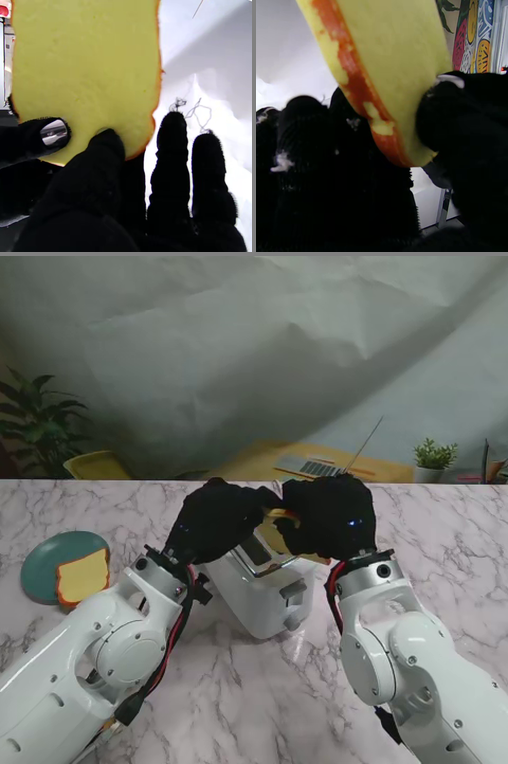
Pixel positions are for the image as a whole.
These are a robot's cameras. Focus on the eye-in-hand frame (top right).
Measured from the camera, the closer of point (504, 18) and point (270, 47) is point (270, 47).
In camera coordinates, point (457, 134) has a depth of seven centimetres.
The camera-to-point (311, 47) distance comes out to fifty-nine centimetres.
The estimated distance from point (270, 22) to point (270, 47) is seven centimetres.
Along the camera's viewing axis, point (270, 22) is fifty-three centimetres out.
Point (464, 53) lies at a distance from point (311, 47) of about seventy-nine centimetres.
